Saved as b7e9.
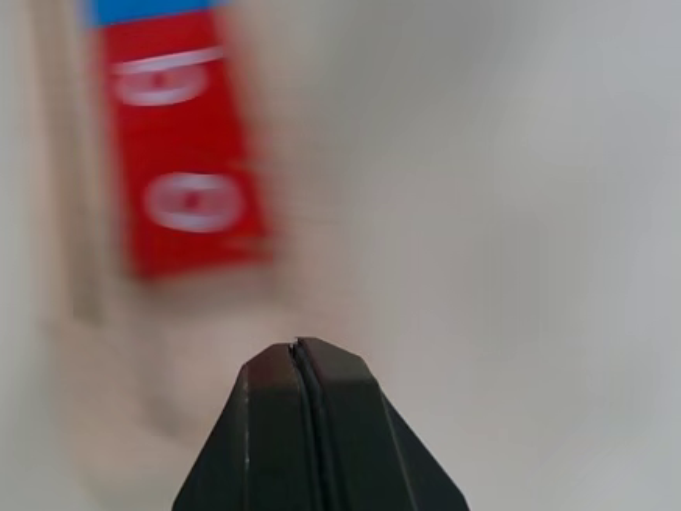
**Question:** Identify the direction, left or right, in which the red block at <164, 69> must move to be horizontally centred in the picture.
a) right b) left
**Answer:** a

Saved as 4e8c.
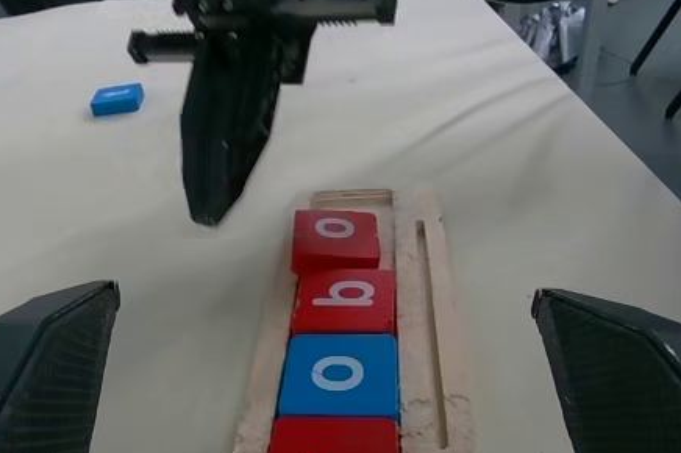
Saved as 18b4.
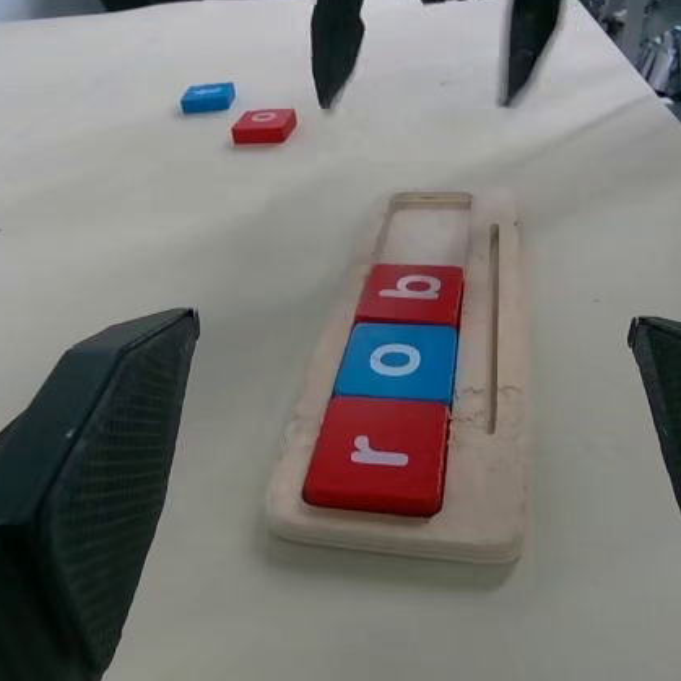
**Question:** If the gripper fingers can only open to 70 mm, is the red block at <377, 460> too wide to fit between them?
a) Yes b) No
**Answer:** b

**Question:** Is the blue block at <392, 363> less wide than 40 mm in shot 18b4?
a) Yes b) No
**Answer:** a

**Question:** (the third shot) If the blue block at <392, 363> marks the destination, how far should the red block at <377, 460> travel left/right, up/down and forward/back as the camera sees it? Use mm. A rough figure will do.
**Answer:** Right 4 mm; up 19 mm; forward 25 mm.

